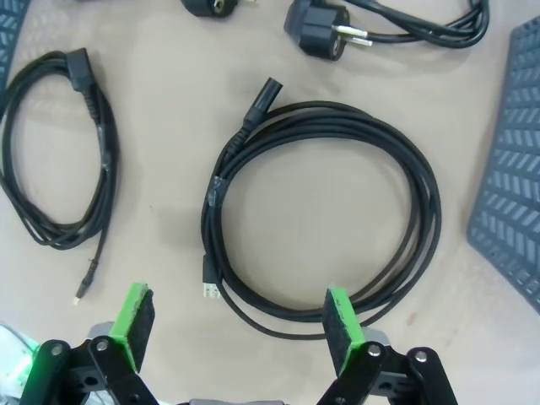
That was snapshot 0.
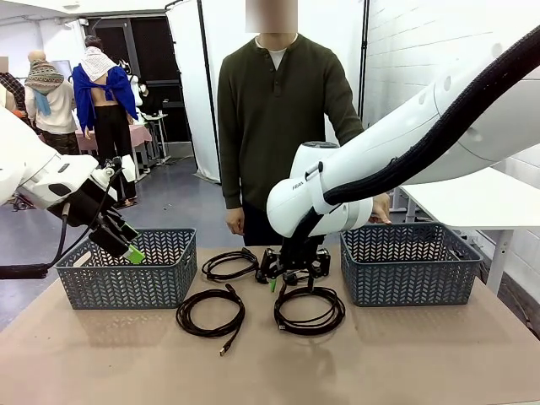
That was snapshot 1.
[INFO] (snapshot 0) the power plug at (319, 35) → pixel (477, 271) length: 9 in
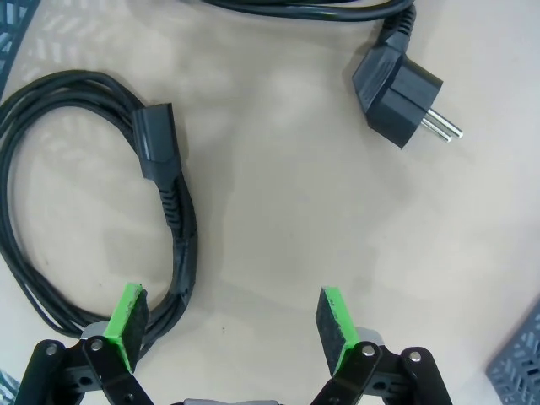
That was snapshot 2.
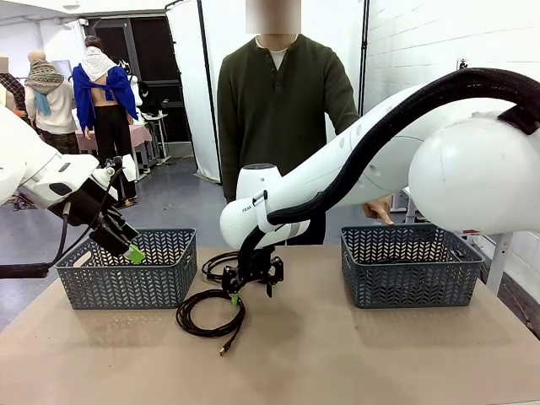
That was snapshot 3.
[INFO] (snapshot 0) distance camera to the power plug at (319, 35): 6 in
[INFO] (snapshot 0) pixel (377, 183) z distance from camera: 8 in
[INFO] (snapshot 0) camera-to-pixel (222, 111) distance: 8 in
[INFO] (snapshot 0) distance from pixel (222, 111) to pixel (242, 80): 1 in
